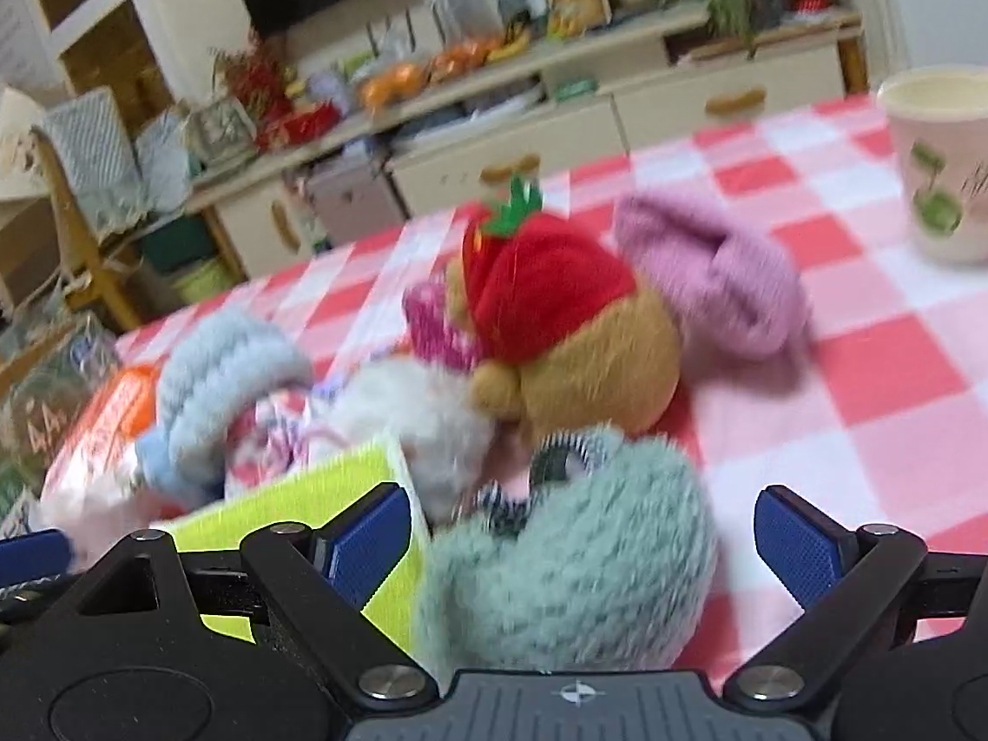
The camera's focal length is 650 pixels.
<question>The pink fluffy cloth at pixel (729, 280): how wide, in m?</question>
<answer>0.040</answer>
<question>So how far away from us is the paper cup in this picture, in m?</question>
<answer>0.214</answer>
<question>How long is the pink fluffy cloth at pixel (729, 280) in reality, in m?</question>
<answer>0.082</answer>
